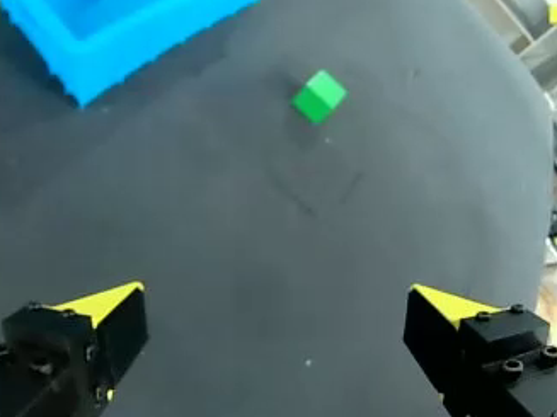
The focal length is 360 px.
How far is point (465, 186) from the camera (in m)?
0.38
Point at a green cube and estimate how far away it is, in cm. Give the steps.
Pixel: (322, 91)
Opposite edges: (303, 114), (336, 80)
Apparent size = sqrt((336 - 303)**2 + (114 - 80)**2) = 47 px
Real size ~ 4.2 cm
Depth = focal length * real size / apparent size = 360 * 4.2 / 47 = 32.2 cm
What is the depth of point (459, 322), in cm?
7.1
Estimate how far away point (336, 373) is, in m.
0.23
